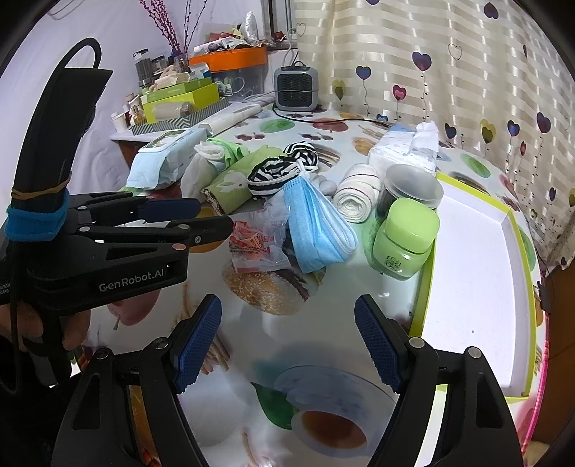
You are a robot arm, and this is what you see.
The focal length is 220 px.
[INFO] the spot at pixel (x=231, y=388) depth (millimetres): 137
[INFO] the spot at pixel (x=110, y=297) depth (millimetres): 69
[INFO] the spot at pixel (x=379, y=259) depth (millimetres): 190
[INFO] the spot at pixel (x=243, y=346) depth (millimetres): 161
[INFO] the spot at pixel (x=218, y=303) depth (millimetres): 108
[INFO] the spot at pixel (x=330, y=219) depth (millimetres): 175
